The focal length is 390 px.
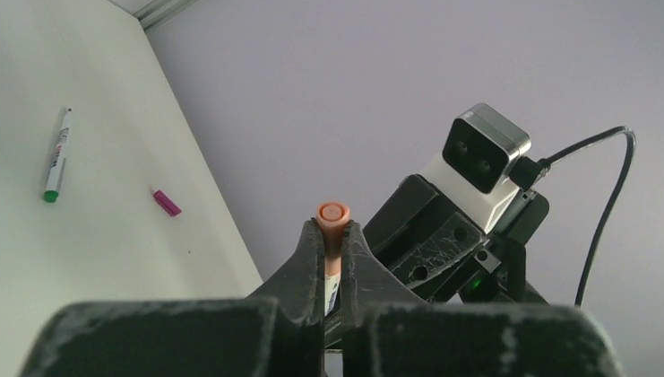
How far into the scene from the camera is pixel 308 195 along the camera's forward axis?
0.719m

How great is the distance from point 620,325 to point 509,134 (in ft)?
1.976

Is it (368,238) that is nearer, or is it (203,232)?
(368,238)

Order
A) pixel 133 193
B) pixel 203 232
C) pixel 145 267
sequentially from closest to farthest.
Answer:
1. pixel 145 267
2. pixel 133 193
3. pixel 203 232

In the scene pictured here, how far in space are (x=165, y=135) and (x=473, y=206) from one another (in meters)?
0.513

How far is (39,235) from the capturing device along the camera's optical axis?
0.332 metres

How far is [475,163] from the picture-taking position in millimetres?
234

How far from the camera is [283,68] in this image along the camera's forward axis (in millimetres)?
726

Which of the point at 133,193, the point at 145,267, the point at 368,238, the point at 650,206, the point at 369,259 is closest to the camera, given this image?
the point at 369,259

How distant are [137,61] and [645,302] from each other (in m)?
0.921

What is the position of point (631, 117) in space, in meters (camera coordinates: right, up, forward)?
(0.490, 0.117, 0.613)

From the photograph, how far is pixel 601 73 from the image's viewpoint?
0.621 metres

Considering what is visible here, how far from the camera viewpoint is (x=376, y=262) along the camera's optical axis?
102mm

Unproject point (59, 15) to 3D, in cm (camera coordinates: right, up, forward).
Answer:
(-35.7, 22.6, 50.6)

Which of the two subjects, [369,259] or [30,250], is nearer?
[369,259]

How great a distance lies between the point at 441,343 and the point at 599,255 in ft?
2.432

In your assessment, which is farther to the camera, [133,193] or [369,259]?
[133,193]

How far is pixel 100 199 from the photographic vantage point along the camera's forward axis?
415mm

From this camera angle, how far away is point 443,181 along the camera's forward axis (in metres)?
0.246

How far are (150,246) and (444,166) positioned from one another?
0.358m

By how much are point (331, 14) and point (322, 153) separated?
256 mm

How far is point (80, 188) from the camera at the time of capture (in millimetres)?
397

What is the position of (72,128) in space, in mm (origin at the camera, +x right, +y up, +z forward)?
(-287, 66, 428)
